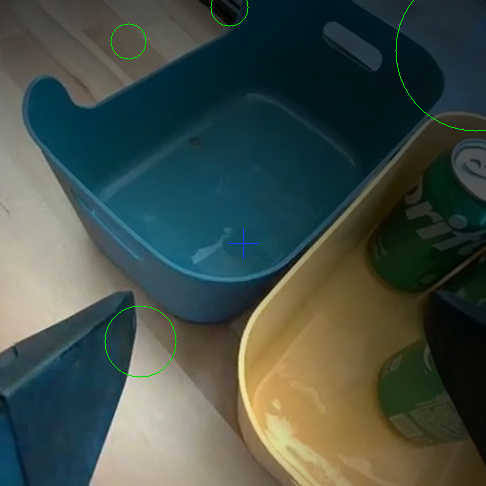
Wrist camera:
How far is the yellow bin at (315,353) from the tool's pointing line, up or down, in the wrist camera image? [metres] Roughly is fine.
Down by 0.13 m
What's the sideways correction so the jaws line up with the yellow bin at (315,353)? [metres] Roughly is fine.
Right by 0.04 m
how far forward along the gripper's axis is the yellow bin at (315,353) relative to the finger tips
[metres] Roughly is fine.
~0.18 m
